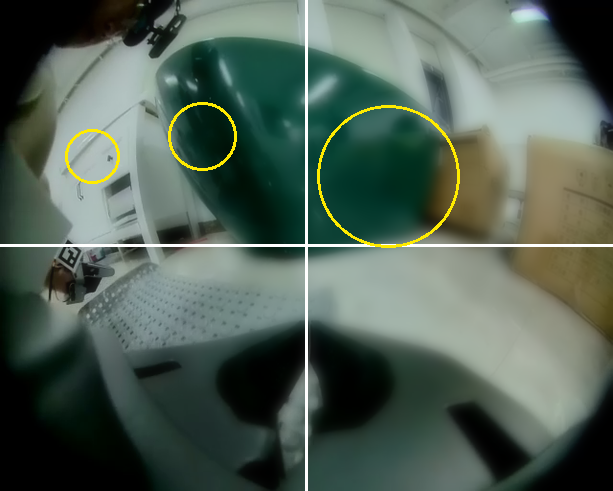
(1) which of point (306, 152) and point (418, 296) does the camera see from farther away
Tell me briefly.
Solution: Of point (306, 152) and point (418, 296), the camera is farther from point (306, 152).
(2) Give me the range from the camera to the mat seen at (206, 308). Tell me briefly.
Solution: The distance between the lens and the mat seen at (206, 308) is 10.1 inches.
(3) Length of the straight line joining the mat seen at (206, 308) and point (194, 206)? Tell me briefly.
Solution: The real-world distance between the mat seen at (206, 308) and point (194, 206) is approximately 36.6 inches.
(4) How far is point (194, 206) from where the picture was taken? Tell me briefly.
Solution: The depth of point (194, 206) is 33.4 inches.
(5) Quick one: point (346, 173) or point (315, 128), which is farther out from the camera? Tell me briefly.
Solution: Of the pair point (315, 128) and point (346, 173), the one farther out is point (346, 173).
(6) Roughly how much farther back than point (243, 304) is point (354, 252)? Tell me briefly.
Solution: Relative to the camera, point (354, 252) is deeper than point (243, 304) by 8.4 inches.
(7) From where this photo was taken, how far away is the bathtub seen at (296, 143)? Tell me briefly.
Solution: The bathtub seen at (296, 143) lies at roughly 11.2 inches from the camera.
